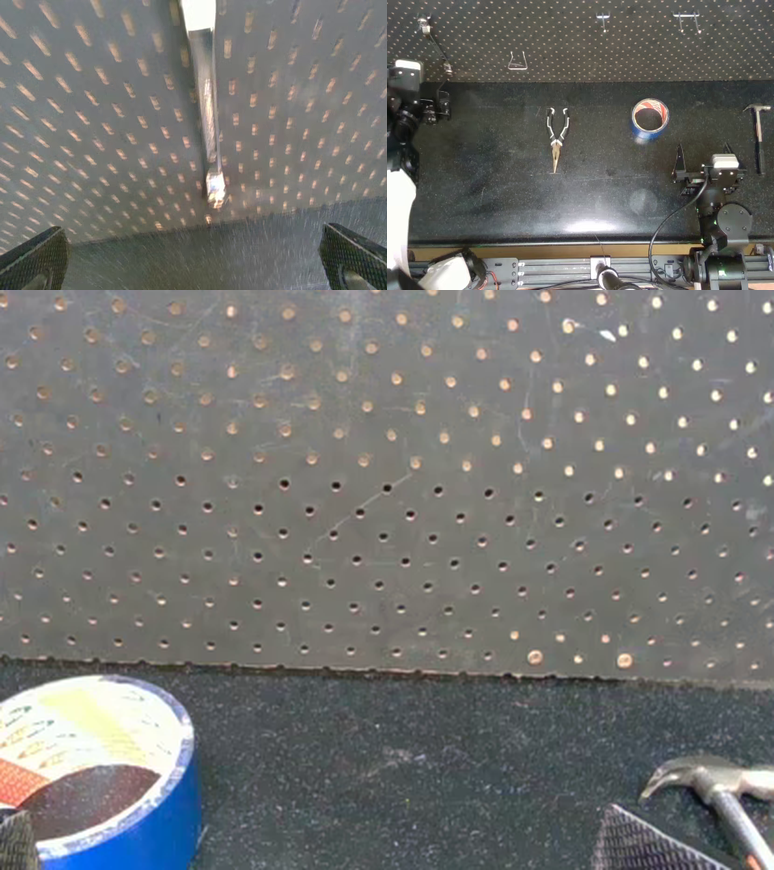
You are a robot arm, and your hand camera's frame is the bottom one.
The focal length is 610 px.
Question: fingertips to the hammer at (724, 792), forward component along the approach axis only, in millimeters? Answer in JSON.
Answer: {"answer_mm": 130}

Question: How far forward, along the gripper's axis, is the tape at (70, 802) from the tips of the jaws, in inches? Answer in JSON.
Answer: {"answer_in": 4.8}

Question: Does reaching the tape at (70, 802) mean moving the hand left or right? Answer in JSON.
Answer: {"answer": "left"}

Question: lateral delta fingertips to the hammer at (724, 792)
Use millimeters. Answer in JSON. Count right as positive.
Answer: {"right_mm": 175}

